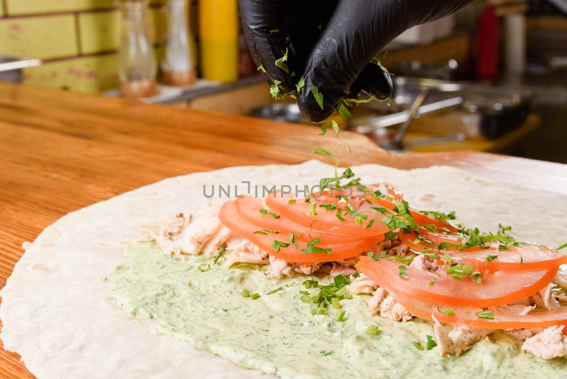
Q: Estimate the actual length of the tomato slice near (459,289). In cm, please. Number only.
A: 7.2
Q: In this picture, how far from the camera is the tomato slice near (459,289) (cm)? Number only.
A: 33.1
